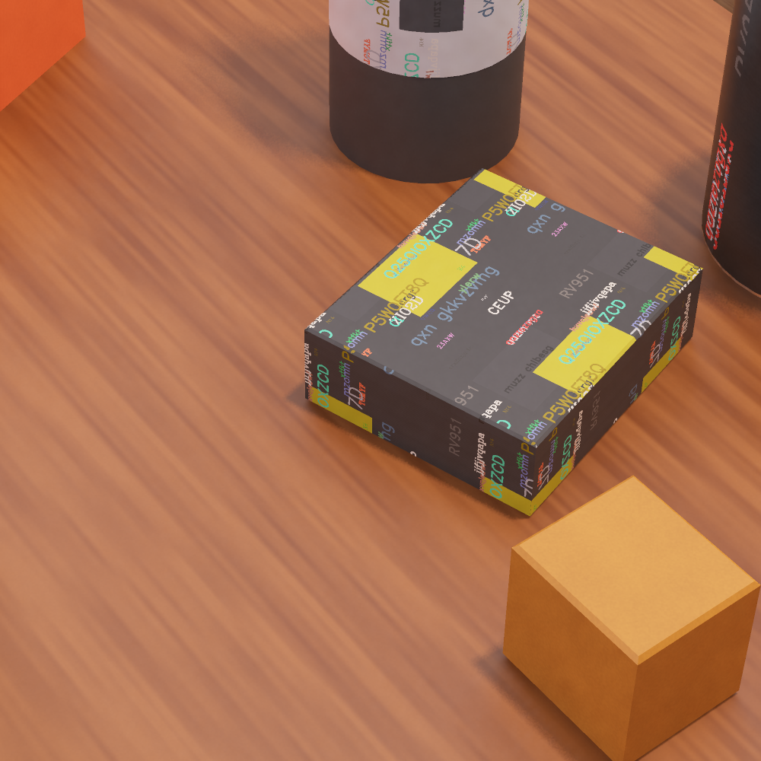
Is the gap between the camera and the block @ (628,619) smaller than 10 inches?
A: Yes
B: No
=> B
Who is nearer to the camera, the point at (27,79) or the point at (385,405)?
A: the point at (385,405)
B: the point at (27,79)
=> A
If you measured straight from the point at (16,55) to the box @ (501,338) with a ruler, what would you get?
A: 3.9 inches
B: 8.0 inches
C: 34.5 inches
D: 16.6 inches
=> B
